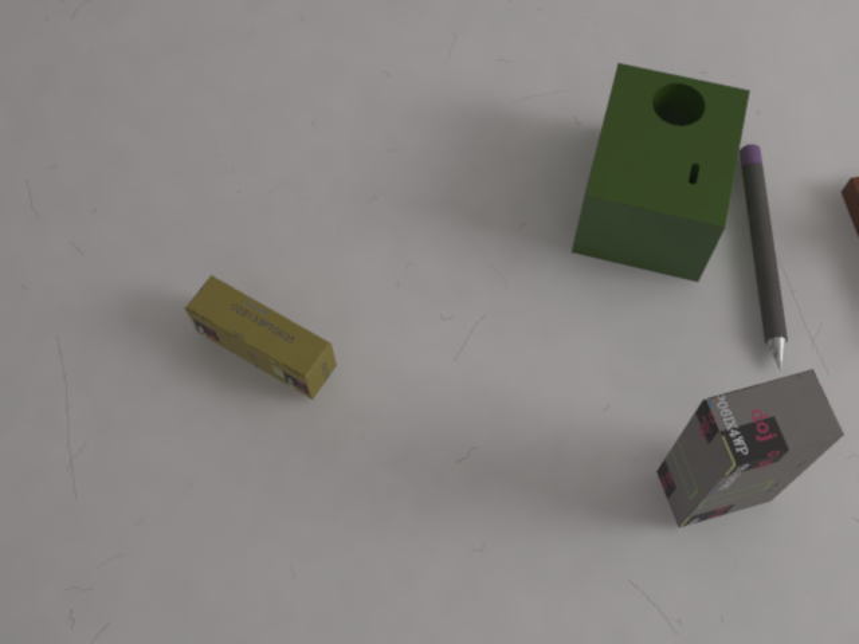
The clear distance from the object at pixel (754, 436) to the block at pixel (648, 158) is 9.0 centimetres.
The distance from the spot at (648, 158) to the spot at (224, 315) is 21.9 centimetres.
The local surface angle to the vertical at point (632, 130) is 90°.
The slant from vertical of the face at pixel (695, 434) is 0°.
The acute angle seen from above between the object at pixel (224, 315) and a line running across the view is 32°.
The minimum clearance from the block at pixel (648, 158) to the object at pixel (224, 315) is 13.7 centimetres.
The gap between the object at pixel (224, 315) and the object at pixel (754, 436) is 16.4 centimetres.
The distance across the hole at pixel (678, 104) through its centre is 2.6 centimetres.
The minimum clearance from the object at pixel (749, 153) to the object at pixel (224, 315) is 21.4 centimetres.
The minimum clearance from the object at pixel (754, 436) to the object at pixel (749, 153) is 4.2 centimetres.
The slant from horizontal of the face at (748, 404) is 0°.
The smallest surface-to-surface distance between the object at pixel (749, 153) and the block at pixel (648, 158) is 0.8 centimetres.
